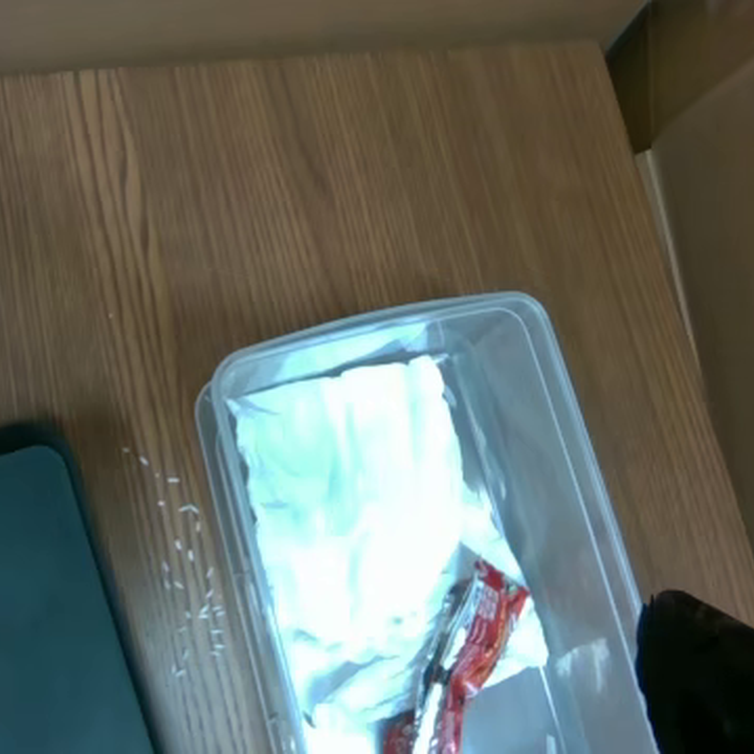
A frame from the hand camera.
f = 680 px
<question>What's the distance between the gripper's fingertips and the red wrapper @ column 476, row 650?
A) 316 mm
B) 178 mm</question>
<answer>A) 316 mm</answer>
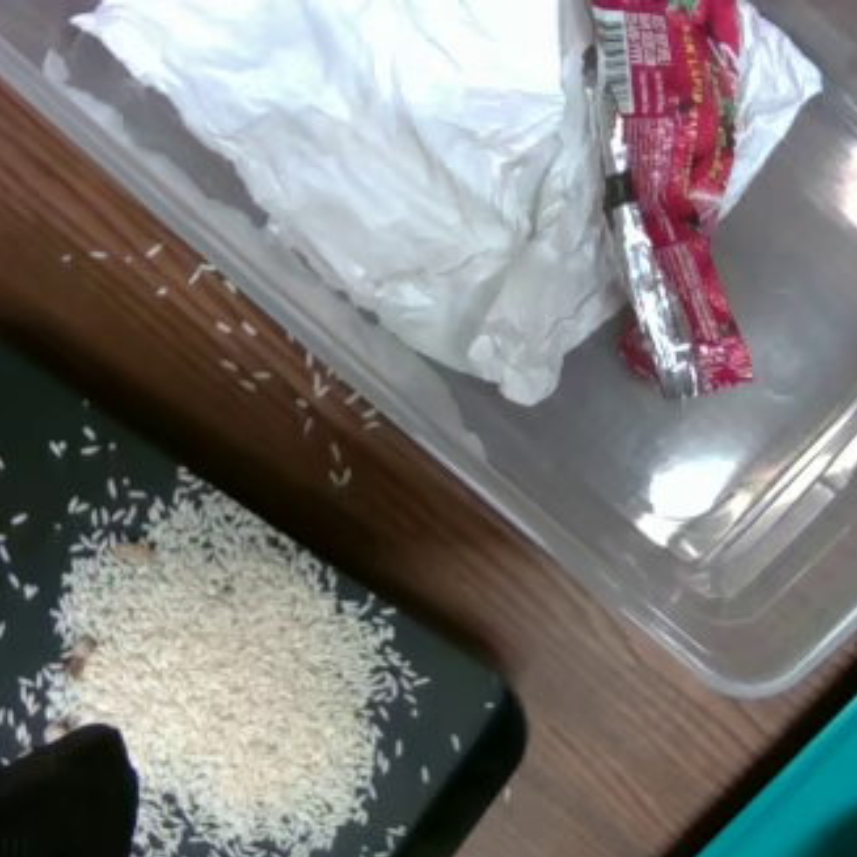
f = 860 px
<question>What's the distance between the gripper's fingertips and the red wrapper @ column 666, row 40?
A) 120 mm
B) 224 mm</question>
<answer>B) 224 mm</answer>
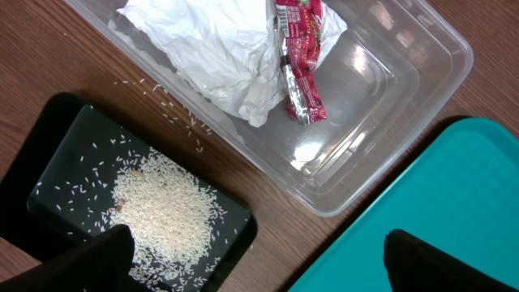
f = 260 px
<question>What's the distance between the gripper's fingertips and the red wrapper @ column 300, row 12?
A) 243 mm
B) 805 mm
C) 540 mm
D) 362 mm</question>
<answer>A) 243 mm</answer>
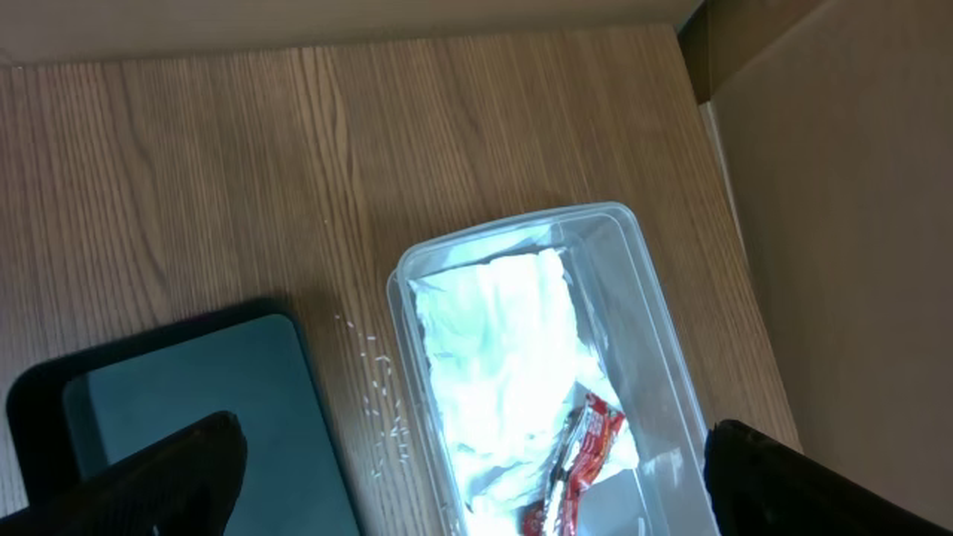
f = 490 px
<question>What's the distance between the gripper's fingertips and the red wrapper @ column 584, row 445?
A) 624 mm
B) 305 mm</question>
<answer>B) 305 mm</answer>
